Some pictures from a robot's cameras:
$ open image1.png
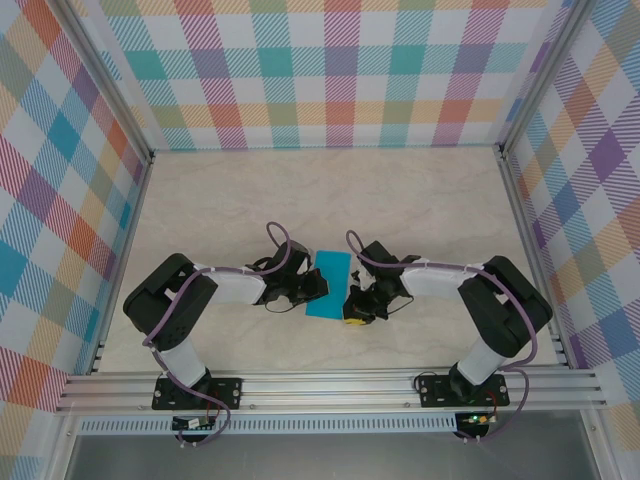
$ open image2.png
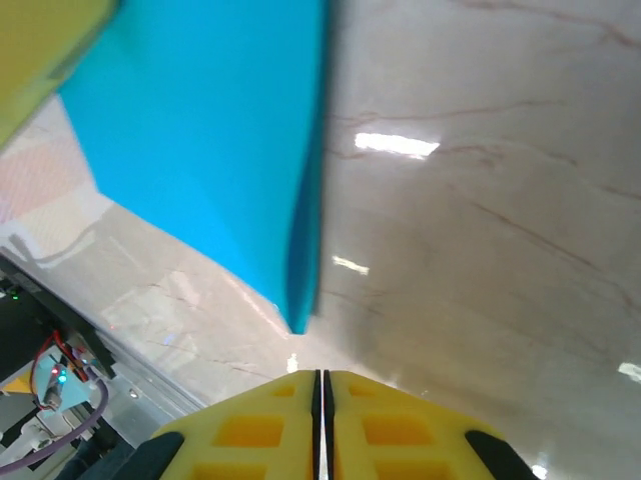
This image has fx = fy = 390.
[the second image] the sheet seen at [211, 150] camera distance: 3.3 inches
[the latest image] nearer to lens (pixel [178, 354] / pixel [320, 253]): pixel [320, 253]
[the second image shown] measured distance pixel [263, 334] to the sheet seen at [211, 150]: 2.4 inches
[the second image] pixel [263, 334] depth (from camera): 4.8 inches
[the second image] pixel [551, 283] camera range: 2.2 inches
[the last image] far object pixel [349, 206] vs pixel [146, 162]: pixel [146, 162]
